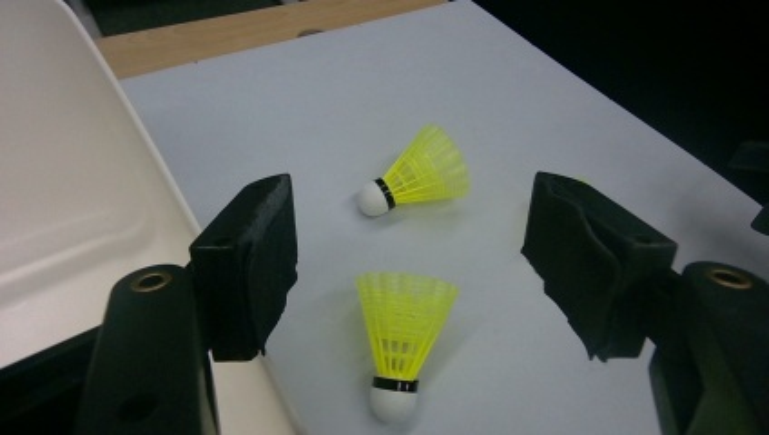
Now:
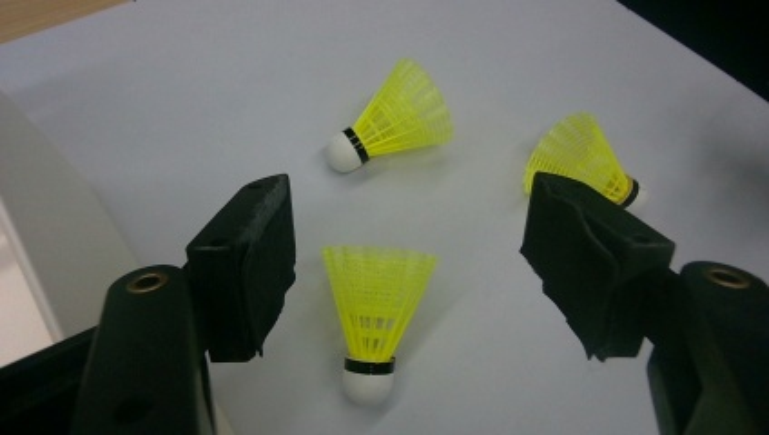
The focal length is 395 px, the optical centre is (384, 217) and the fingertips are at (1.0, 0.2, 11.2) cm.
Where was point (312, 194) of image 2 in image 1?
[343, 234]
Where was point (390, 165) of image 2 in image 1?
[411, 214]
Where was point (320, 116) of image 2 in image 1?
[352, 169]
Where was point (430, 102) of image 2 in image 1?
[451, 161]
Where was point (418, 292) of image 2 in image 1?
[441, 318]
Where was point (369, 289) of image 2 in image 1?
[397, 312]
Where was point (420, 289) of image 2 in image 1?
[443, 315]
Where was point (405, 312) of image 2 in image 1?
[429, 336]
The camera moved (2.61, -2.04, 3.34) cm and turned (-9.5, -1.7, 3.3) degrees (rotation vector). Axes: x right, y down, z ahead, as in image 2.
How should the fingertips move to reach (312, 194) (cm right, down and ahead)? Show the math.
Match in image 1: (343, 234)
Lens distortion: small
Without the rotation = (343, 234) rotated by (9.5, 1.7, -3.3) degrees = (354, 170)
Parallax in x = 354 − 312 = 42 px
Pixels from centre = 354 − 384 = -30 px
Depth = (focal length × move right − pixels from centre × move ahead) ÷ parallax = (395 × 2.61 − (-30) × 3.34) ÷ 42 = (1030.95 − (-100.2)) ÷ 42 = 1131.15 ÷ 42 = 26.9 cm
Right of the camera = (x − centre x) × depth ÷ focal length = (312 − 384) × 26.9 ÷ 395 = -4.9 cm
Down from the camera = (y − centre y) × depth ÷ focal length = (194 − 217) × 26.9 ÷ 395 = -1.6 cm
Offset = (right, down, depth) − fingertips = (-4.9, -1.6, 26.9) − (1.0, 0.2, 11.2) = (-5.9, -1.8, 15.7) cm
Would the fingertips close on that exact spot? no
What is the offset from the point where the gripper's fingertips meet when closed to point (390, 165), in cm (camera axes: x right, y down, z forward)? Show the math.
Match in image 1: (411, 214)
Lens distortion: small
Without the rotation = (411, 214) rotated by (9.5, 1.7, -3.3) degrees = (421, 146)
Parallax in x = 421 − 390 = 31 px
Pixels from centre = 421 − 384 = 37 px
Depth = (focal length × move right − pixels from centre × move ahead) ÷ parallax = (395 × 2.61 − 37 × 3.34) ÷ 31 = (1030.95 − 123.58) ÷ 31 = 907.37 ÷ 31 = 29.3 cm
Right of the camera = (x − centre x) × depth ÷ focal length = (390 − 384) × 29.3 ÷ 395 = 0.4 cm
Down from the camera = (y − centre y) × depth ÷ focal length = (165 − 217) × 29.3 ÷ 395 = -3.9 cm
Offset = (right, down, depth) − fingertips = (0.4, -3.9, 29.3) − (1.0, 0.2, 11.2) = (-0.6, -4.1, 18.1) cm
Would the fingertips close on that exact spot? no
